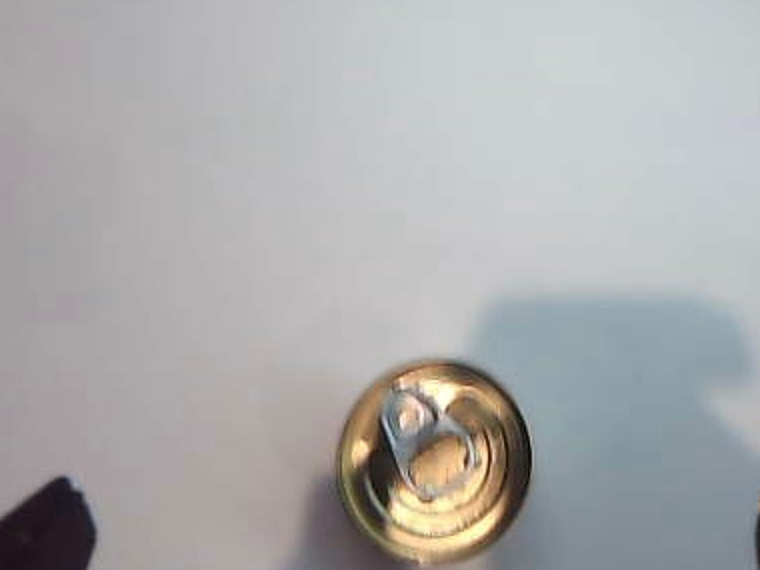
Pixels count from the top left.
What's the remaining forward stroke to the can seen at 433,449?
about 11.1 centimeters
